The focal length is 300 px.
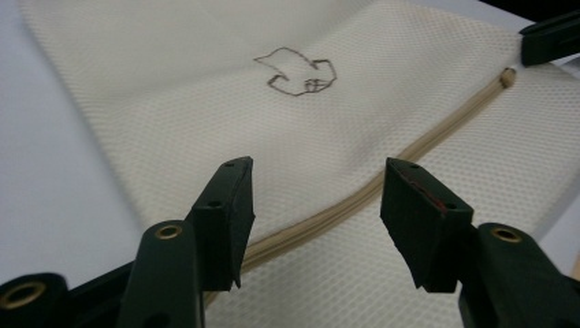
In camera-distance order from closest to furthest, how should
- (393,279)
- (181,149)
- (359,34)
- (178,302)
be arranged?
(178,302) → (393,279) → (181,149) → (359,34)

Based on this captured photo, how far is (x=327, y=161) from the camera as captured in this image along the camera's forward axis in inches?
7.42

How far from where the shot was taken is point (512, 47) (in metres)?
0.231

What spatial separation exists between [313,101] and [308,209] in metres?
0.098

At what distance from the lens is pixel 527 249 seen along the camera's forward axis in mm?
61

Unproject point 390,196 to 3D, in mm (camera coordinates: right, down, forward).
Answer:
(33, 10, 95)

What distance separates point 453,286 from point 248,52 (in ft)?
0.782

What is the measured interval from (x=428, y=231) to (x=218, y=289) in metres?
0.056

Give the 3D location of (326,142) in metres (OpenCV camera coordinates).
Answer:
(0.025, -0.014, 0.200)

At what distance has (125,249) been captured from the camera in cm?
13.6

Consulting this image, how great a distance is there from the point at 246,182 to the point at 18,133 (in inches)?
6.53

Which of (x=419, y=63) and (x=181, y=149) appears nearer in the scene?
(x=181, y=149)

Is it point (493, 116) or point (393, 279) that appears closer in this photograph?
point (393, 279)

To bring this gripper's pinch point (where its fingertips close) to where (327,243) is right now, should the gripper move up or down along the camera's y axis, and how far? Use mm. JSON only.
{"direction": "down", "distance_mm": 32}

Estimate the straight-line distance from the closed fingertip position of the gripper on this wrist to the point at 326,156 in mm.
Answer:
81

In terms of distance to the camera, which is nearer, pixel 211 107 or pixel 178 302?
pixel 178 302

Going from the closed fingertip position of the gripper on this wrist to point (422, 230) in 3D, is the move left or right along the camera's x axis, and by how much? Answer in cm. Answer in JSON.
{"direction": "right", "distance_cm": 2.4}

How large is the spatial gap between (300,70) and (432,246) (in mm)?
206

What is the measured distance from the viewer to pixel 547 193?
189 millimetres

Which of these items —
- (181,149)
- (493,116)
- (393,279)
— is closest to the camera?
(393,279)

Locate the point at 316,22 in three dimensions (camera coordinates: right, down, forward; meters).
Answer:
(0.030, -0.152, 0.318)

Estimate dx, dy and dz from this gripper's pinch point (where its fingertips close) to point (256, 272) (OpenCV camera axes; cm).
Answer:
(-2.4, 3.9, 1.0)

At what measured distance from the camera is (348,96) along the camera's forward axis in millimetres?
237

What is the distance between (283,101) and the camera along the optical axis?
0.220 m

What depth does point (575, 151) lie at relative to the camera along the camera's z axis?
0.679 ft

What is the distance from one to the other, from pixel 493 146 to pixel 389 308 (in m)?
0.153

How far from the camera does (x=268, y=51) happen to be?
26.5cm
